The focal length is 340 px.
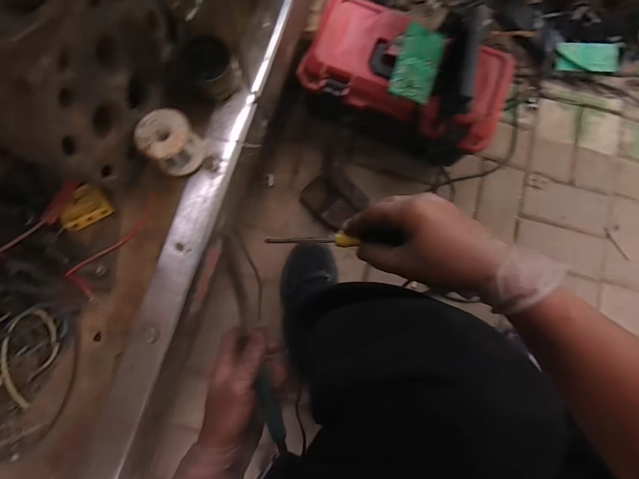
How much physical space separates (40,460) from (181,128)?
0.37m

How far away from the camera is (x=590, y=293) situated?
0.72 meters

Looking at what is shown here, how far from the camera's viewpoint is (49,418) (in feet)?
1.16

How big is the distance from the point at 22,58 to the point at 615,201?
1000mm

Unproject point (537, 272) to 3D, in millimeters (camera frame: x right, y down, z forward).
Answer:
(160, 24, 249)

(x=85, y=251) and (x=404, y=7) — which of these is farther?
(x=404, y=7)

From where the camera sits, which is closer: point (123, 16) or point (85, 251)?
point (123, 16)

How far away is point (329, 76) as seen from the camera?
1.895 feet

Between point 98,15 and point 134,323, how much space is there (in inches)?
11.55

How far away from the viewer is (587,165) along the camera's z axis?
0.75 m

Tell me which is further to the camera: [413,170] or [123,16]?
[413,170]

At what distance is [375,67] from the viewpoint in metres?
0.57

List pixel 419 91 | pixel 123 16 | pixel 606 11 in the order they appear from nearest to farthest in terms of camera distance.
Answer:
pixel 123 16
pixel 419 91
pixel 606 11

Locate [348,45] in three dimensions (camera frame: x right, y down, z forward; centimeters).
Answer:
(5.0, -33.3, 58.4)

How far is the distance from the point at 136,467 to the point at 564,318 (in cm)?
46.1

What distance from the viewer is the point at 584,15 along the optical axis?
2.564ft

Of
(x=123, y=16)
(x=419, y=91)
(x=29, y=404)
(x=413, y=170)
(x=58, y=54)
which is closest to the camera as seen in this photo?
(x=58, y=54)

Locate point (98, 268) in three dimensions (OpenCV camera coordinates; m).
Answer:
(-0.240, 0.032, 0.369)

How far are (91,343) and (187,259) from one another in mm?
131

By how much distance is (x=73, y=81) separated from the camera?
0.27 meters

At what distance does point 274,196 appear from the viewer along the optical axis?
0.73 meters

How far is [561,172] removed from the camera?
0.78 m

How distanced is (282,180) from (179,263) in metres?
0.39
